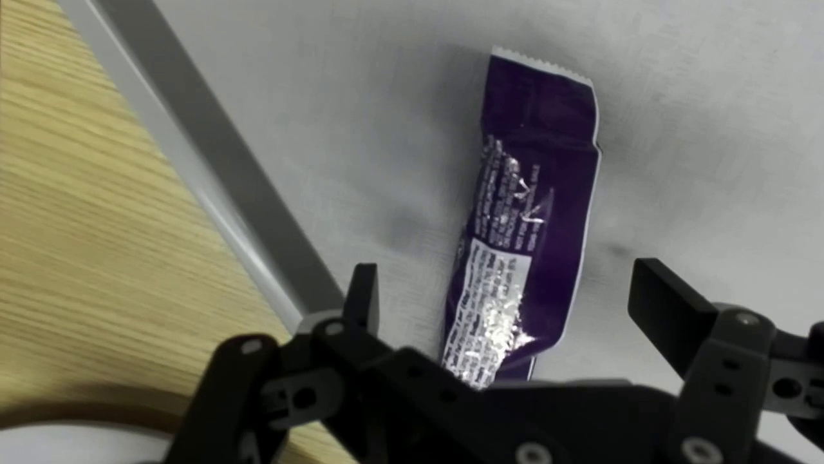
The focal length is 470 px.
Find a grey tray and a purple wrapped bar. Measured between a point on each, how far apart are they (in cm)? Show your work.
Grey tray: at (360, 129), depth: about 16.8 cm
Purple wrapped bar: at (541, 194), depth: about 14.7 cm
Difference in the image plane: about 6.4 cm
Depth difference = 16.8 - 14.7 = 2.1 cm
Distance = sqrt(difference in the image plane^2 + depth difference^2) = sqrt(6.4^2 + 2.1^2) = 6.7 cm
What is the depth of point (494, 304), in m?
0.163
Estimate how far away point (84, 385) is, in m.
0.214
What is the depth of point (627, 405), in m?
0.092
